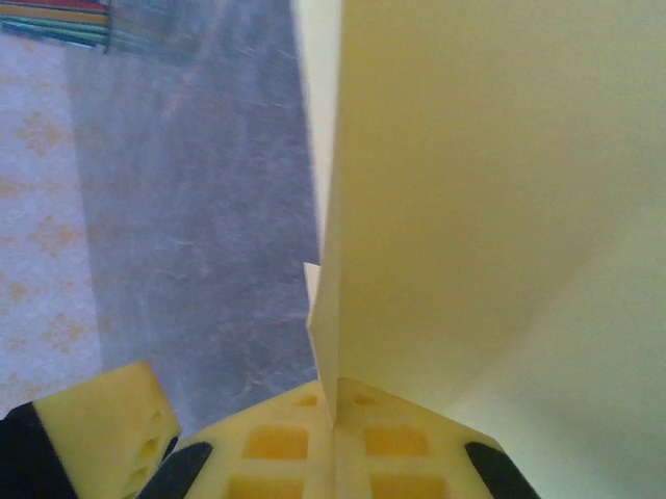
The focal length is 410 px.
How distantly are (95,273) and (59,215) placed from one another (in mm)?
123

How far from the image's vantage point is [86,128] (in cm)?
45.4

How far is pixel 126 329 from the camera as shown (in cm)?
40.5

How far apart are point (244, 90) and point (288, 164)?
0.046 meters

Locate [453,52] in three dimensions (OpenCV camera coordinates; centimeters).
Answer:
(2.7, -4.5, 9.4)

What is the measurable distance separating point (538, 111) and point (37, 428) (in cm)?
20.2

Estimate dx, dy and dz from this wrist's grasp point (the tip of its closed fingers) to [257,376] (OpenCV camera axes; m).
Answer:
(-0.038, 0.027, 0.099)

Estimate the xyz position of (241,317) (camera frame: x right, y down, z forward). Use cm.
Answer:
(-4.6, 3.5, 19.8)

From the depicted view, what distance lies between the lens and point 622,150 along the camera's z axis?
7.2 cm

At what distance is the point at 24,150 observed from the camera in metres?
0.540

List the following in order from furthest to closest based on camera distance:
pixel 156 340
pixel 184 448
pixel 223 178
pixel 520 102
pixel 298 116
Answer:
pixel 156 340 > pixel 223 178 > pixel 298 116 > pixel 520 102 > pixel 184 448

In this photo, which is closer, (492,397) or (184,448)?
(184,448)

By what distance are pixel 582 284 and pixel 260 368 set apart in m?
0.147

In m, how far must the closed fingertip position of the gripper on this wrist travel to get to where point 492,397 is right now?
0.037

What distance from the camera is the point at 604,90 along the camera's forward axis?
7.3 cm

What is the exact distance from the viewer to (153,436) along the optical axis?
144mm

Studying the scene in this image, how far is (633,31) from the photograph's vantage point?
0.069 m

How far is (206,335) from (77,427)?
0.089 m

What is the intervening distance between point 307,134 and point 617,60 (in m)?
0.093

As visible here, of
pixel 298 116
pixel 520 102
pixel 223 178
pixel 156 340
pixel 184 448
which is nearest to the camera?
pixel 184 448

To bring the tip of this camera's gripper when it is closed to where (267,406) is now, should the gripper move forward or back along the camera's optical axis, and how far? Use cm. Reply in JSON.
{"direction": "back", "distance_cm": 1.8}

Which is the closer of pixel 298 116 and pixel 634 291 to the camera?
pixel 634 291

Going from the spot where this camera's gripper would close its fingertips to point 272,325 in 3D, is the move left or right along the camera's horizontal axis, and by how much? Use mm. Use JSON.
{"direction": "left", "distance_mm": 29}

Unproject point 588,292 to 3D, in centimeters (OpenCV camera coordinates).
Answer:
(4.9, 0.9, 7.8)

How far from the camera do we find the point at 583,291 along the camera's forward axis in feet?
0.259

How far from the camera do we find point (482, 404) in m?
0.099
